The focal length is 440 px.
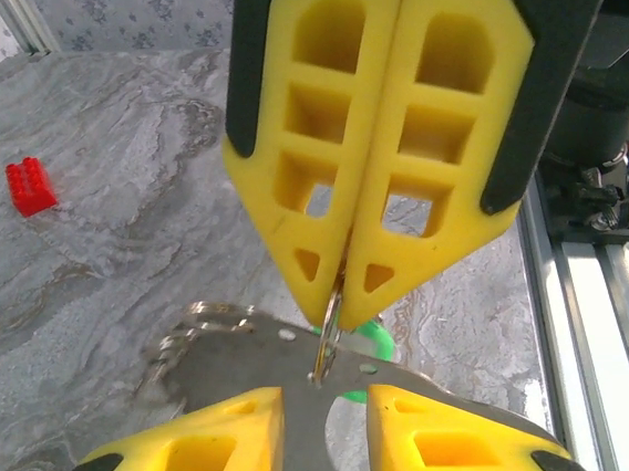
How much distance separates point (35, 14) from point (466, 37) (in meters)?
0.873

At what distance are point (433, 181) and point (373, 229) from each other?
0.042 ft

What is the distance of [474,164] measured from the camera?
0.223 ft

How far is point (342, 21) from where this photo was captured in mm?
71

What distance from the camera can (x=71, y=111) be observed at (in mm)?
539

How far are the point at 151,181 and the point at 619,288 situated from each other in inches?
15.78

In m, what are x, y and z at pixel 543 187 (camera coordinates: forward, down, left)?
(0.353, -0.039, -0.187)

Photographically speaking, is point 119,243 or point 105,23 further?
point 105,23

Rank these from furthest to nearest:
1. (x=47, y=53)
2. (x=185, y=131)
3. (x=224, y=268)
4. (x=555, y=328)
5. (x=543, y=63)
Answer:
(x=47, y=53) → (x=185, y=131) → (x=224, y=268) → (x=555, y=328) → (x=543, y=63)

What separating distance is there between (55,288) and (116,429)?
14.3 cm

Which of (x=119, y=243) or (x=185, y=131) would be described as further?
(x=185, y=131)

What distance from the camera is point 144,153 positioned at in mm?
459

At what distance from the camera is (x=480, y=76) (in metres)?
0.069

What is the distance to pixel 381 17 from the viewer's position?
0.212 feet

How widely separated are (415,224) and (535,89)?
0.291 meters

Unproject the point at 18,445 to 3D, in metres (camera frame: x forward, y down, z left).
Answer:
(0.264, 0.130, 0.184)

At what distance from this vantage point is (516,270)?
310 mm

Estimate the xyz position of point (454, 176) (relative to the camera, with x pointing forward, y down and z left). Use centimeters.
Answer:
(6.9, -0.9, -2.2)

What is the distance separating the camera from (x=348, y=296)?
0.080 m

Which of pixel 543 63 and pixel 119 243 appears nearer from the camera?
pixel 543 63

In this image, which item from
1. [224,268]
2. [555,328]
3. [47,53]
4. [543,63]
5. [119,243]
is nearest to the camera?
[543,63]

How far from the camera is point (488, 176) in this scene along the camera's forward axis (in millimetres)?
68
